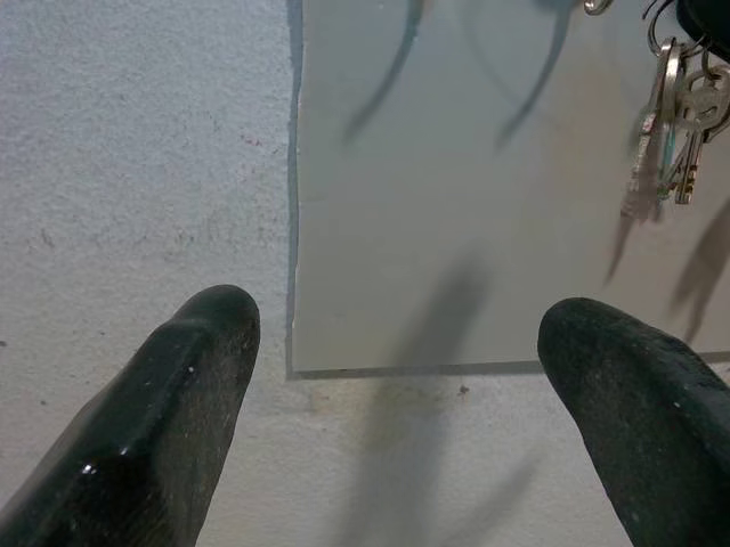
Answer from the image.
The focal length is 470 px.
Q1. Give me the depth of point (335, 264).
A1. 20.4 cm

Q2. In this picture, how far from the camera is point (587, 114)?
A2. 19.6 cm

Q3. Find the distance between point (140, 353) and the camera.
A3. 7.1 cm

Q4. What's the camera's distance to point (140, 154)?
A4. 17.7 cm

